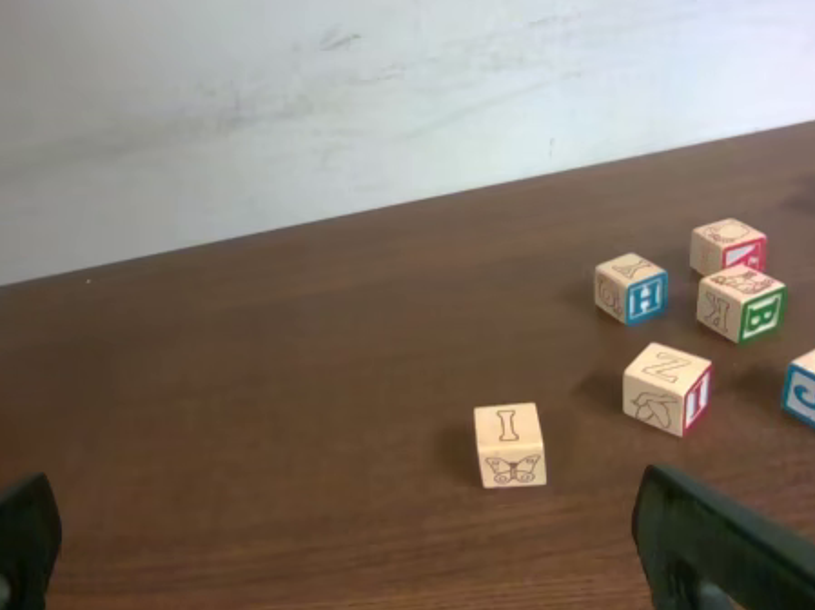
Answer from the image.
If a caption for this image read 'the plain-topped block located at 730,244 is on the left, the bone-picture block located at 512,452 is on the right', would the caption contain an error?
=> yes
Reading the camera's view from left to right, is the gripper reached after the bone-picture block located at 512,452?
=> no
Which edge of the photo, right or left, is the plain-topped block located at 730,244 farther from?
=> left
